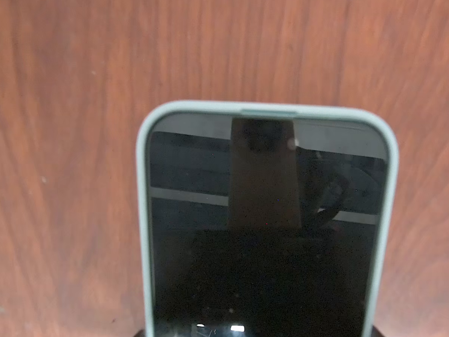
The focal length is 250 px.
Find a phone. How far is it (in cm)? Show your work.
Location: (259, 302)
Endpoints: (142, 256), (383, 256)
Size in pixels = 383 - 142 = 241 px
Actual size ≈ 7.4 cm
Distance from the camera = focal length * actual size / size in pixels = 250 * 7.4 / 241 = 7.7 cm
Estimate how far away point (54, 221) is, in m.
0.088
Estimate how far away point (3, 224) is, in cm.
8.8
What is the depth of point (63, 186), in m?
0.085
